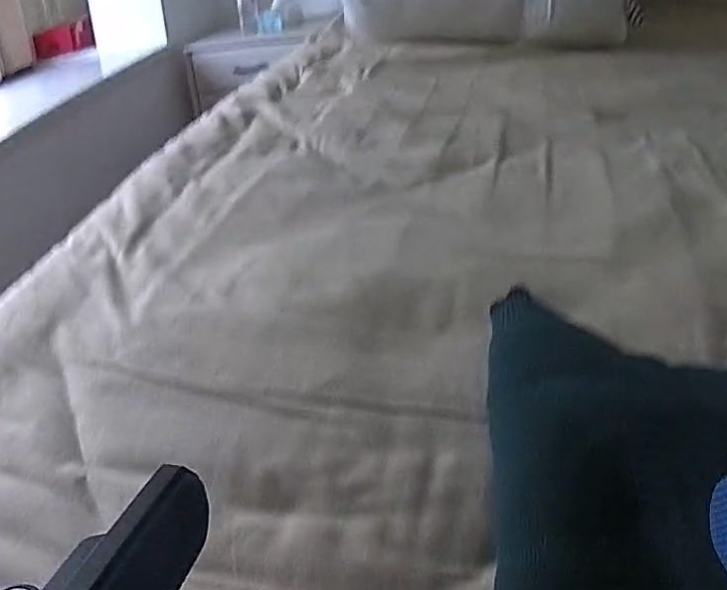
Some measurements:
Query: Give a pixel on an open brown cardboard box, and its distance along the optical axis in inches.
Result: not in this picture
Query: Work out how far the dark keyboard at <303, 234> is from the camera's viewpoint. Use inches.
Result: no dark keyboard in view
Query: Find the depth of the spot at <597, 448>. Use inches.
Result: 11.6 inches
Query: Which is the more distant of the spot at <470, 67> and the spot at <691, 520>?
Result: the spot at <470, 67>
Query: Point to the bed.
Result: <576, 174>
